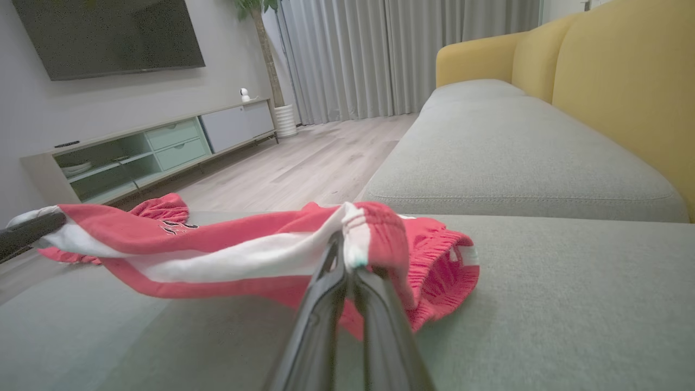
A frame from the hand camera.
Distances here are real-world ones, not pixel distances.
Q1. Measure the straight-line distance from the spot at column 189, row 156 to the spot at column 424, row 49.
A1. ~2.81 m

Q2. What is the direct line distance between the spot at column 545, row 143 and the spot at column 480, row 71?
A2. Just about 2.12 m.

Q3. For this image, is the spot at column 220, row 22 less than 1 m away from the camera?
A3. no

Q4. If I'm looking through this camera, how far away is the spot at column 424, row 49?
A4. 3.10 m.

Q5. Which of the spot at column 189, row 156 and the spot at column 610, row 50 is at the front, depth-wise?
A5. The spot at column 610, row 50 is closer to the camera.

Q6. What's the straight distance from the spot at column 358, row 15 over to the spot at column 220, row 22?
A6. I'd say 1.58 m.

